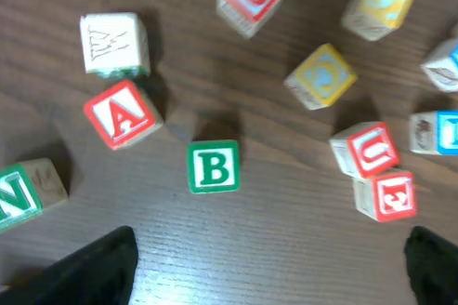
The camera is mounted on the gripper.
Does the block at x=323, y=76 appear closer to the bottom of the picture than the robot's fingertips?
no

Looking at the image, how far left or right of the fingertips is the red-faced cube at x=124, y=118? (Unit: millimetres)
80 mm left

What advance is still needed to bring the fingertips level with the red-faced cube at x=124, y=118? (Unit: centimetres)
8.6 cm

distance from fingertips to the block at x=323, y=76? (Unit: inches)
4.9 in

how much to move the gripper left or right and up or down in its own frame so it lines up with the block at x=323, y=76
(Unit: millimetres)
35 mm right / 23 mm up

